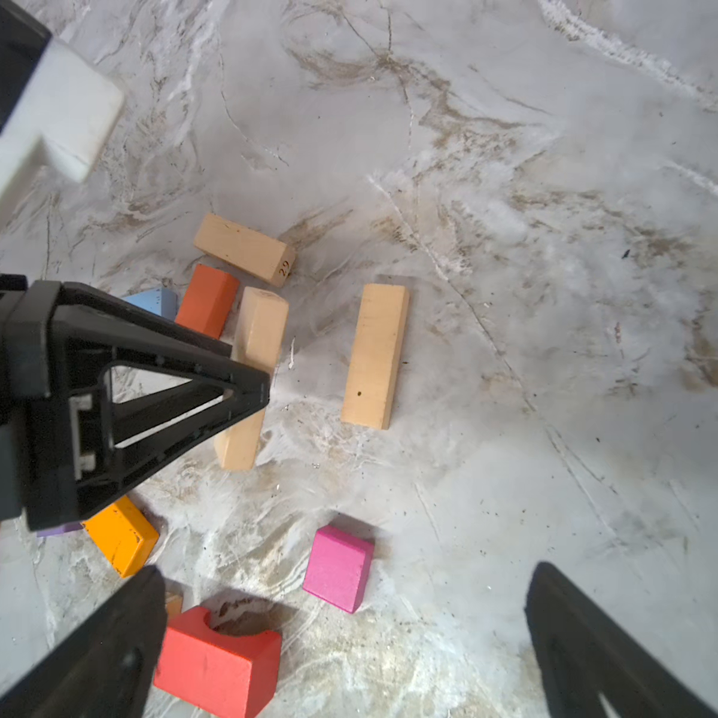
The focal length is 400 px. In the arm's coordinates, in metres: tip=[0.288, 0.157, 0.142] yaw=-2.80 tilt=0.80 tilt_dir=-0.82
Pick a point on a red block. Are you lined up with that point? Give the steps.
Red block: pixel (218, 671)
Going straight down, the gripper lands at: (436, 519)
Error right in the picture ≈ -0.109 m
Error up in the picture ≈ -0.068 m
Picture right, in the arm's axes = (cos(yaw), sin(yaw)) = (cos(-2.80), sin(-2.80)) = (-0.942, -0.335)
Picture up, in the arm's axes = (-sin(yaw), cos(yaw)) = (0.335, -0.942)
Move = error right × picture right + error up × picture up = -0.109 × (-0.942, -0.335) + (-0.068) × (0.335, -0.942) = (0.080, 0.101) m
Target = tip + move = (0.288, 0.157) + (0.080, 0.101) = (0.368, 0.258) m
Length of the move = √(0.080² + 0.101²) = 0.129 m
Lined up (within 0.02 m)? 0.129 ≥ 0.02, so no
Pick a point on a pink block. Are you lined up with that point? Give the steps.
Pink block: pixel (341, 554)
Going straight down, the gripper lands at: (436, 519)
Error right in the picture ≈ -0.047 m
Error up in the picture ≈ -0.015 m
Picture right, in the arm's axes = (cos(yaw), sin(yaw)) = (cos(-2.80), sin(-2.80)) = (-0.942, -0.335)
Picture up, in the arm's axes = (-sin(yaw), cos(yaw)) = (0.335, -0.942)
Move = error right × picture right + error up × picture up = -0.047 × (-0.942, -0.335) + (-0.015) × (0.335, -0.942) = (0.039, 0.030) m
Target = tip + move = (0.288, 0.157) + (0.039, 0.030) = (0.327, 0.187) m
Length of the move = √(0.039² + 0.030²) = 0.049 m
Lined up (within 0.02 m)? 0.049 ≥ 0.02, so no
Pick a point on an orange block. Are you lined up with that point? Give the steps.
Orange block: pixel (122, 532)
Going straight down, the gripper lands at: (436, 519)
Error right in the picture ≈ -0.201 m
Error up in the picture ≈ -0.012 m
Picture right, in the arm's axes = (cos(yaw), sin(yaw)) = (cos(-2.80), sin(-2.80)) = (-0.942, -0.335)
Picture up, in the arm's axes = (-sin(yaw), cos(yaw)) = (0.335, -0.942)
Move = error right × picture right + error up × picture up = -0.201 × (-0.942, -0.335) + (-0.012) × (0.335, -0.942) = (0.185, 0.079) m
Target = tip + move = (0.288, 0.157) + (0.185, 0.079) = (0.473, 0.236) m
Length of the move = √(0.185² + 0.079²) = 0.201 m
Lined up (within 0.02 m)? 0.201 ≥ 0.02, so no
